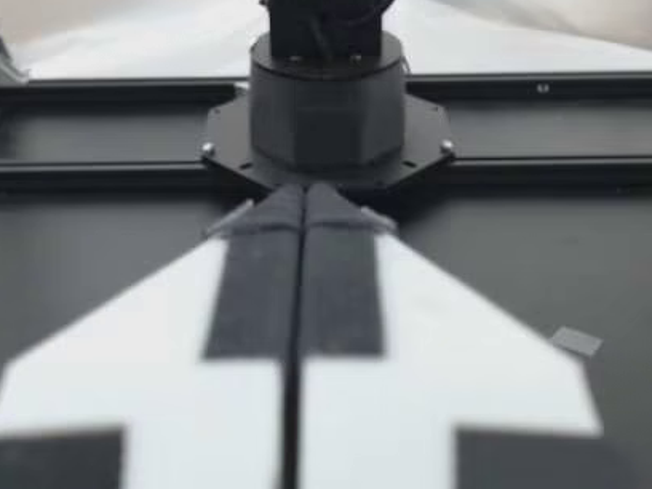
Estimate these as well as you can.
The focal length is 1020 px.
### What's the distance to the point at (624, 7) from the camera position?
About 110.0 centimetres

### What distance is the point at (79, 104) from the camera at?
About 98.2 centimetres

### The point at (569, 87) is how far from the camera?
About 98.1 centimetres

